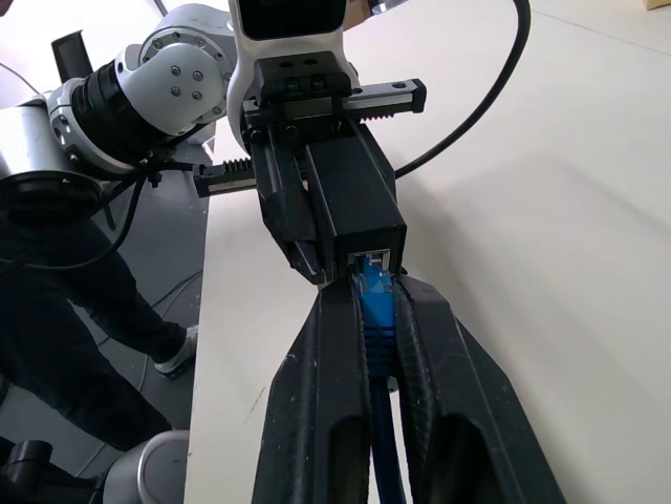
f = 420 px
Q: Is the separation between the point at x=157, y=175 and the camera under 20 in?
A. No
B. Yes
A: B
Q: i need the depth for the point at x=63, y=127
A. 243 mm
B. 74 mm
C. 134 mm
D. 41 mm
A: A
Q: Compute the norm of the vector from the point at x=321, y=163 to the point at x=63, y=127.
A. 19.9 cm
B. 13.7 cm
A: A
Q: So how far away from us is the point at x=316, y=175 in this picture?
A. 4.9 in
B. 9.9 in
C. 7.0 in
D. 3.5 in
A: A
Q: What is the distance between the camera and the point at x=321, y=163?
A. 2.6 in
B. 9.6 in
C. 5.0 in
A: C
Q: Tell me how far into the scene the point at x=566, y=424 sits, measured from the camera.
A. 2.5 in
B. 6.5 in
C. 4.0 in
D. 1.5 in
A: B
